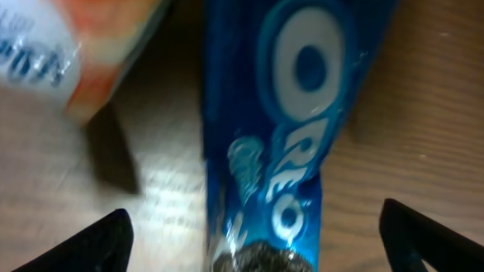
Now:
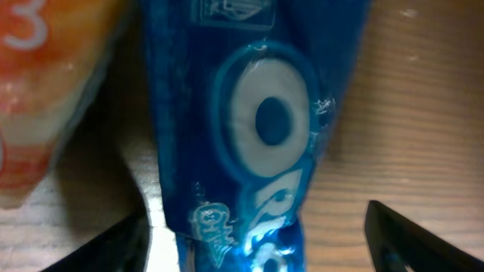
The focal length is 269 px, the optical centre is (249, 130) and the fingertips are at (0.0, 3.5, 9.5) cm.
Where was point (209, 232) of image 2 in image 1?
[240, 167]
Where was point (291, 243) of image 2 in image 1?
[309, 197]
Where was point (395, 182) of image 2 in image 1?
[412, 156]
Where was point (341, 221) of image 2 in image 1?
[356, 188]
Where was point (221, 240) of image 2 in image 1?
[250, 177]
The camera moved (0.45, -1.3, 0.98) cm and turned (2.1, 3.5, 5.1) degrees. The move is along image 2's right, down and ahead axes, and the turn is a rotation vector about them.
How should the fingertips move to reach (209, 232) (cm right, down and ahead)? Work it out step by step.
Same point in image 1: (240, 167)
Lens distortion: small
Corrected for the turn = (240, 167) rotated by (-2.1, -3.5, -5.1) degrees = (227, 179)
Parallax in y = 179 - 232 = -53 px
Pixels from centre = 179 - 130 = 49 px
Depth = (focal length * move down - pixels from centre * move ahead) / parallax = (269 * (-1.3) - 49 * 0.98) / (-53) = (-349.7 - 48.02) / (-53) = -397.72 / (-53) = 7.5 cm
Right of the camera = (x - centre x) * depth / focal length = (209 - 249) * 7.5 / 269 = -1.1 cm
Down from the camera = (y - centre y) * depth / focal length = (232 - 130) * 7.5 / 269 = 2.8 cm
Offset = (right, down, depth) - fingertips = (-1.1, 2.8, 7.5) - (0.0, 3.5, 9.5) = (-1.1, -0.7, -2.0) cm
If I closed now, would that point be between the fingertips? maybe
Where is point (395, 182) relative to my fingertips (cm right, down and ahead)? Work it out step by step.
Same point in image 1: (412, 156)
Lens distortion: small
Corrected for the turn = (412, 156) rotated by (-2.1, -3.5, -5.1) degrees = (393, 151)
Parallax in y = 151 - 182 = -31 px
Pixels from centre = 151 - 130 = 21 px
Depth = (focal length * move down - pixels from centre * move ahead) / parallax = (269 * (-1.3) - 21 * 0.98) / (-31) = (-349.7 - 20.58) / (-31) = -370.28 / (-31) = 11.9 cm
Right of the camera = (x - centre x) * depth / focal length = (395 - 249) * 11.9 / 269 = 6.5 cm
Down from the camera = (y - centre y) * depth / focal length = (182 - 130) * 11.9 / 269 = 2.3 cm
Offset = (right, down, depth) - fingertips = (6.5, 2.3, 11.9) - (0.0, 3.5, 9.5) = (6.5, -1.2, 2.4) cm
If I closed now, would that point be between the fingertips? no
